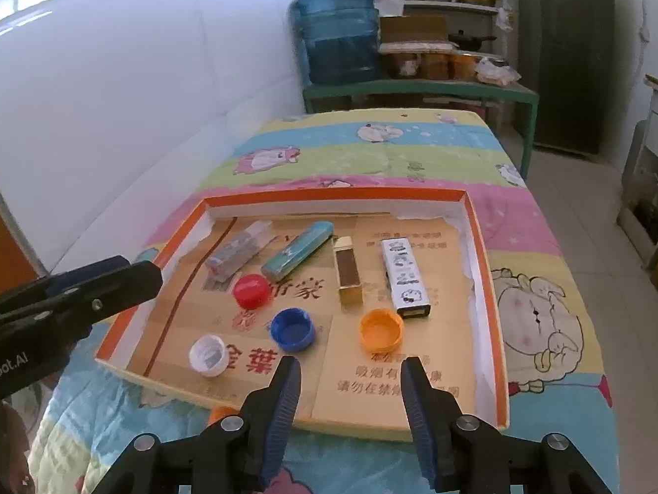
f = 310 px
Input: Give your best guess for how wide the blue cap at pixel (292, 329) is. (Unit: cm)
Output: 3.1 centimeters
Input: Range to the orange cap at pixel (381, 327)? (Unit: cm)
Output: 20.9 centimeters
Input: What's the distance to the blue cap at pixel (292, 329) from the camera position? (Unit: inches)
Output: 8.5 inches
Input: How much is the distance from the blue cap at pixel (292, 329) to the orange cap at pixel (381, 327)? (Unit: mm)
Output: 64 millimeters
